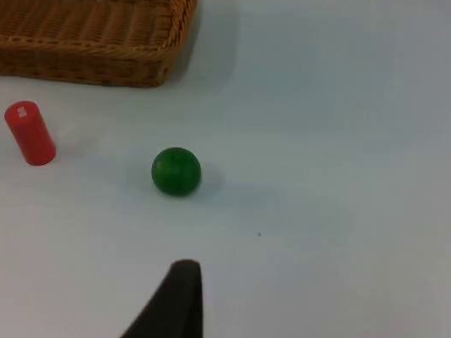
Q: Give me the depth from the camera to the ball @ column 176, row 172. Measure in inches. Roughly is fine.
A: Around 18 inches
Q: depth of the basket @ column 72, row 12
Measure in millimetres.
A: Around 653 millimetres
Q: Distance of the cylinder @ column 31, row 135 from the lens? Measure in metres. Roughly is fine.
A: Around 0.46 metres
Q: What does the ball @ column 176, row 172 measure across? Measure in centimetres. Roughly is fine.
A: Around 4 centimetres
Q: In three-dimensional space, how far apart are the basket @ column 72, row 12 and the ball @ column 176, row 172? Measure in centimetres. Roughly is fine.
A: Around 32 centimetres
